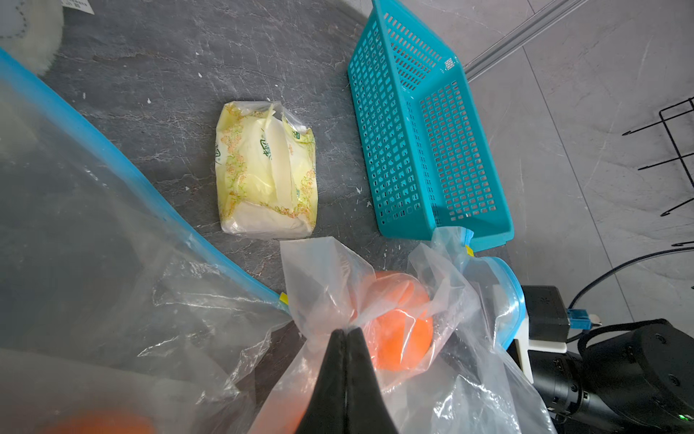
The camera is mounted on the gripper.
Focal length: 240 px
**How broad is the yellow tissue pack?**
94mm

**Depth check: which is nearer the camera, the teal basket or the yellow tissue pack?**
the yellow tissue pack

